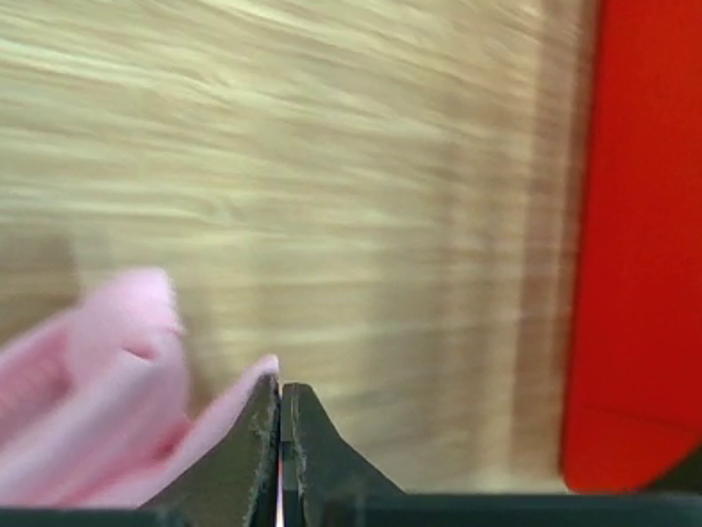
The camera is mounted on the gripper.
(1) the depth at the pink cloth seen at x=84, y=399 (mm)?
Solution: 136 millimeters.
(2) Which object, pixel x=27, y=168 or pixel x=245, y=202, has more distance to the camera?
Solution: Pixel x=245, y=202.
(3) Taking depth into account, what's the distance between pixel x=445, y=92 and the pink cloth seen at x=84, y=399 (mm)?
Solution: 156 millimeters.
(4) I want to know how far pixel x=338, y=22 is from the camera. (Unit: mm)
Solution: 200 millimeters.
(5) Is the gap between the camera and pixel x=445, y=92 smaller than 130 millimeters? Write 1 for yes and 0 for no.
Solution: 0
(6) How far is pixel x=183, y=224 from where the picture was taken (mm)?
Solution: 166 millimeters.
